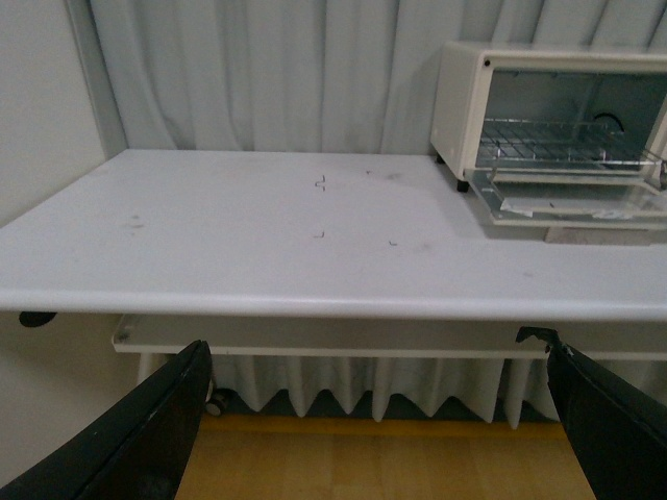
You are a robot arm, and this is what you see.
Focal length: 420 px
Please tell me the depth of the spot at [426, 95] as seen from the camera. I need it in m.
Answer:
0.728
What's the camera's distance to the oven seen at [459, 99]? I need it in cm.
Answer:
62.0
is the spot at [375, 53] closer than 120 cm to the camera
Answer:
Yep
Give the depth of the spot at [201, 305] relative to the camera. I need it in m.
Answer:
0.433
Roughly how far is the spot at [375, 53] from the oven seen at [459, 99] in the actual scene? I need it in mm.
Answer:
181
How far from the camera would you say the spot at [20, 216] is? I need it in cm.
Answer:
56.4
